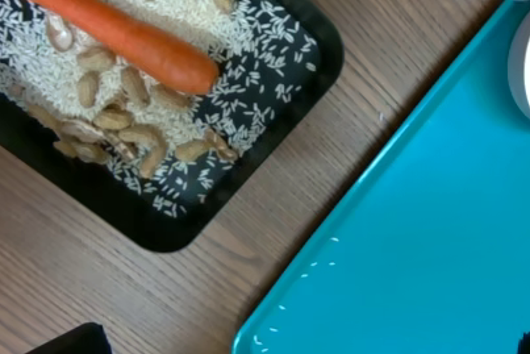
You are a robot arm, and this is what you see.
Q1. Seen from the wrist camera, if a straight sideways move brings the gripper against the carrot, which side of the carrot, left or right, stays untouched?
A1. left

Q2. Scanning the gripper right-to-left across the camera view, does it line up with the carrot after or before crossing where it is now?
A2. after

